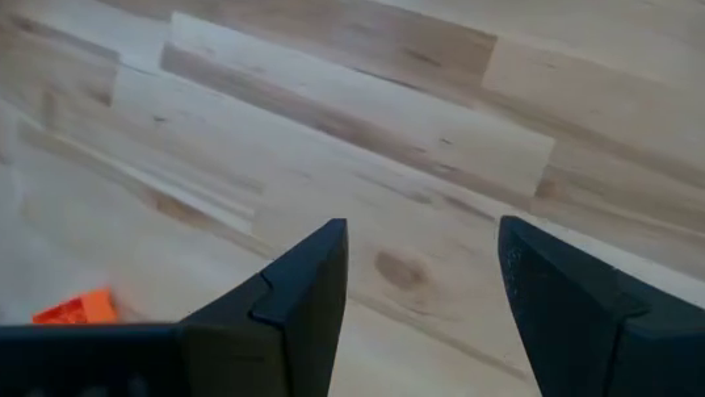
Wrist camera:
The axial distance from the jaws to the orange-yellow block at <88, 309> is 17.3 centimeters.
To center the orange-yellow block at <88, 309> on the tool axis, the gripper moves 24.7 centimeters to the left and 17.0 centimeters down.
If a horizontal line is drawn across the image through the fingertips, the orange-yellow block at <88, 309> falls below it.
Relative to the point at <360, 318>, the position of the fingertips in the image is higher.
